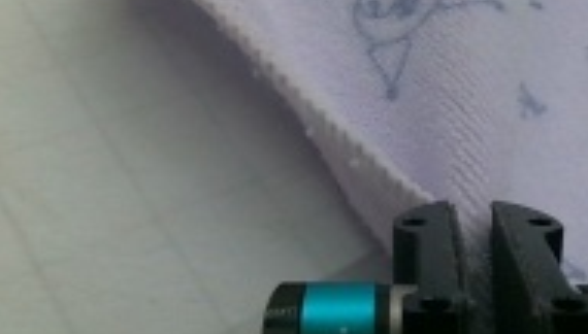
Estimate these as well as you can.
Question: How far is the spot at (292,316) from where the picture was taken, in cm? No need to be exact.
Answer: 8 centimeters

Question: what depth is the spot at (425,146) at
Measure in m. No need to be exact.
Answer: 0.11 meters

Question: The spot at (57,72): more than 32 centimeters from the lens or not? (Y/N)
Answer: N

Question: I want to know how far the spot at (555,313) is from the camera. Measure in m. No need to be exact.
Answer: 0.07 meters

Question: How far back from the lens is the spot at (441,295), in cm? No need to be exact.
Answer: 7 centimeters

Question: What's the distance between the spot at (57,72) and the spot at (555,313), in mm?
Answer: 107 millimeters

